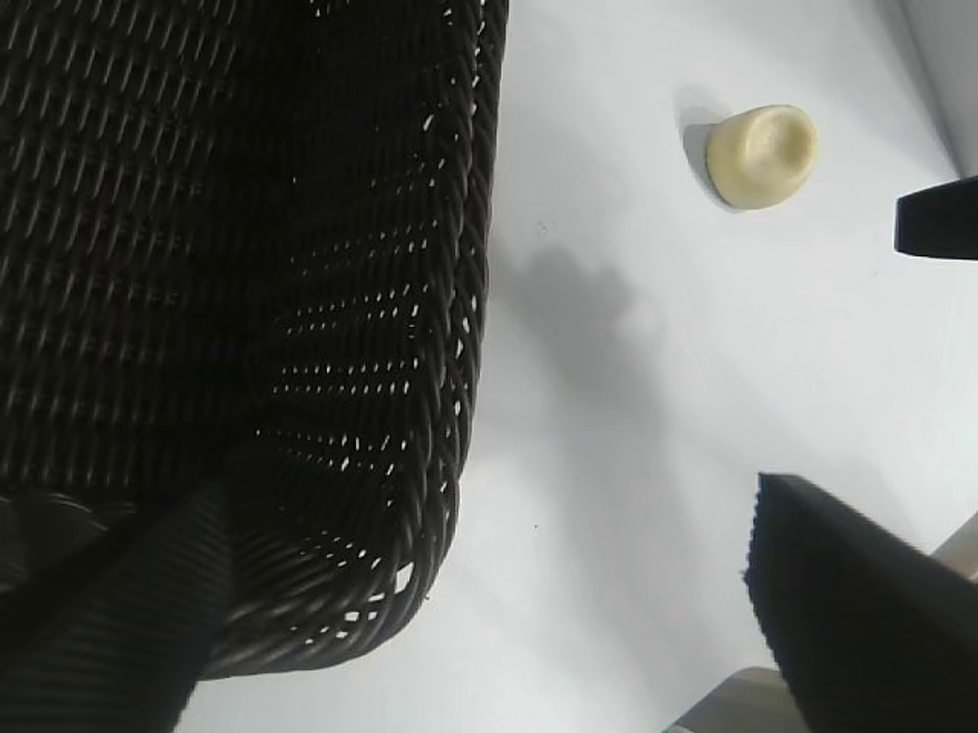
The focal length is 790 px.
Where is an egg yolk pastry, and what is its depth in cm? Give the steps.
Pixel: (764, 156)
Endpoints: (748, 110), (779, 203)
Apparent span = √((779 − 748)² + (203 − 110)²) = 98 px
Real span ≈ 5.1 cm
Distance from the camera = focal length × real span / apparent span = 790 × 5.1 / 98 = 41.1 cm
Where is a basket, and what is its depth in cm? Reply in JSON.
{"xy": [457, 229], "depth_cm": 24.1}
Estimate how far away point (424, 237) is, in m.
0.25
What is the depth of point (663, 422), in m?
0.41
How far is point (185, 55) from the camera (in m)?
0.31
